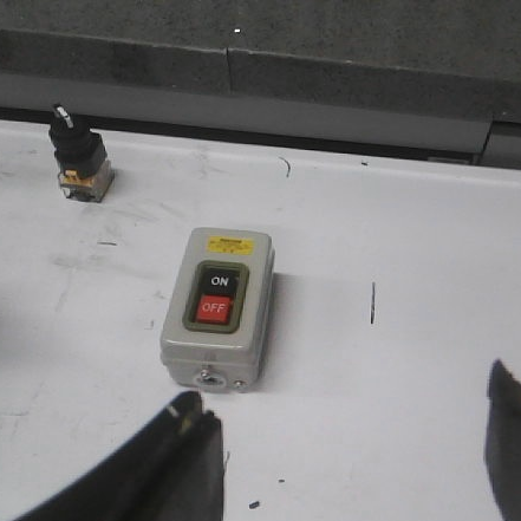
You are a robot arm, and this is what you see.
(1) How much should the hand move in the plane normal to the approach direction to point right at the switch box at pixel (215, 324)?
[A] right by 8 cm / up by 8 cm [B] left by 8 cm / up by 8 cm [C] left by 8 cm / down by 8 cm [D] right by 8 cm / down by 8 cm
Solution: [C] left by 8 cm / down by 8 cm
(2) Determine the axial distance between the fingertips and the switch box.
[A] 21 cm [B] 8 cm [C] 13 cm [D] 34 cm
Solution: [A] 21 cm
